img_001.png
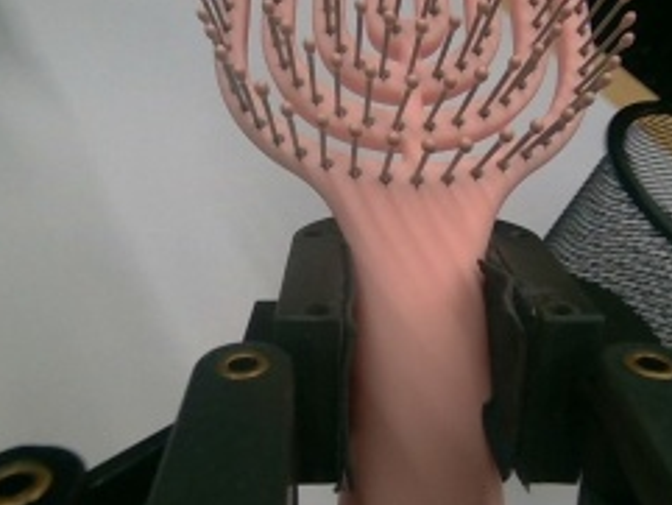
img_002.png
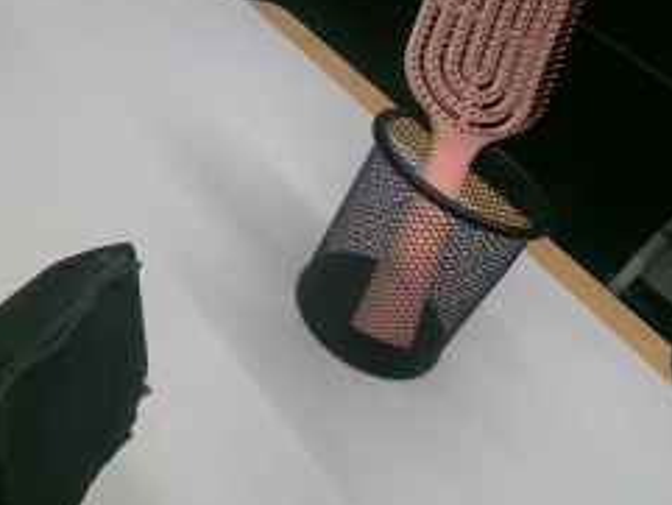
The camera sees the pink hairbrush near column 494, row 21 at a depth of 294 mm.
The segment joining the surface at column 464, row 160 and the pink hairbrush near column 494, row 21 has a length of 75 mm.
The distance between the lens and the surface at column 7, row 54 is 354 mm.
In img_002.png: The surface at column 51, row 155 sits 306 mm from the camera.
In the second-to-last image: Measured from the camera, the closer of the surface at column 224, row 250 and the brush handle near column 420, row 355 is the brush handle near column 420, row 355.
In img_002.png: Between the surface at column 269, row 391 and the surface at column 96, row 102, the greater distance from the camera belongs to the surface at column 96, row 102.
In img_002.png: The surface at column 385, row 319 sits 271 mm from the camera.
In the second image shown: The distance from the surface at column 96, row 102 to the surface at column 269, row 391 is 211 mm.
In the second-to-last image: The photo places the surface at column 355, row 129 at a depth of 90 mm.
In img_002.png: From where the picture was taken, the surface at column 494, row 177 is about 295 mm away.
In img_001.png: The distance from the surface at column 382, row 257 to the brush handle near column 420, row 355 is 15 mm.
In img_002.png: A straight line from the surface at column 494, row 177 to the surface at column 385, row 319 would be 90 mm long.
